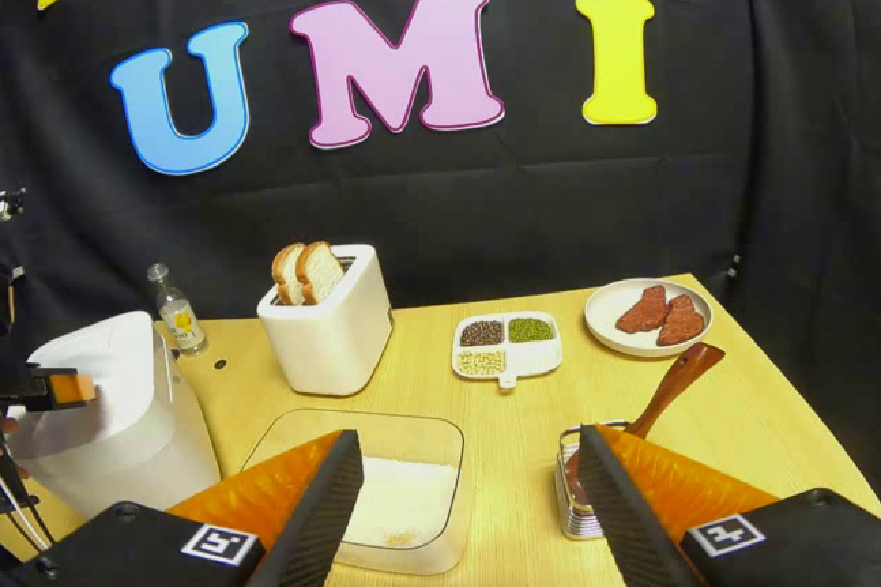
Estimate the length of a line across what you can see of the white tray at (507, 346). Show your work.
Actual size ≈ 16.2 cm
Edge pixels: (452, 355), (563, 346)
Size in the image = √((563 − 452)² + (355 − 346)²) = 111 px
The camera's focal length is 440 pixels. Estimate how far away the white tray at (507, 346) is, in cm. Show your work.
Distance = focal length × actual size / size in the image = 440 × 16.2 / 111 = 64.2 cm
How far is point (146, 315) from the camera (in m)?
0.470
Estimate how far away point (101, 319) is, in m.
0.747
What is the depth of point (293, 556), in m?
0.064
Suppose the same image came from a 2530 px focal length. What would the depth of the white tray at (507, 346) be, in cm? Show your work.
Distance = focal length × actual size / size in the image = 2530 × 16.2 / 111 = 369.2 cm
